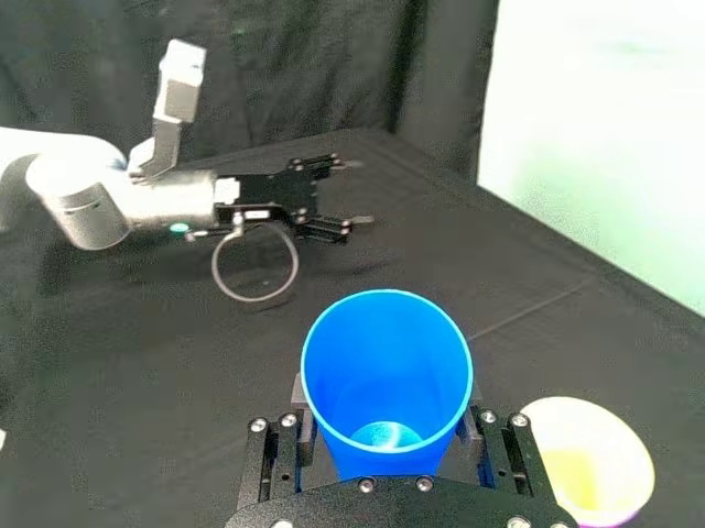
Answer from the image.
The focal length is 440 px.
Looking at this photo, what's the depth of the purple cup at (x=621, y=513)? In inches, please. Approximately 7.9in.
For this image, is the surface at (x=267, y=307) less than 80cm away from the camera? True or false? True.
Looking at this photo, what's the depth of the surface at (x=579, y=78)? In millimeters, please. Estimated at 748mm.
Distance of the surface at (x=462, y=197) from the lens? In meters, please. The camera is 0.630m from the surface at (x=462, y=197).
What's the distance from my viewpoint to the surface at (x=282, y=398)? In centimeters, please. It's about 36.3cm away.
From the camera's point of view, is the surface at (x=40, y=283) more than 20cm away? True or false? True.
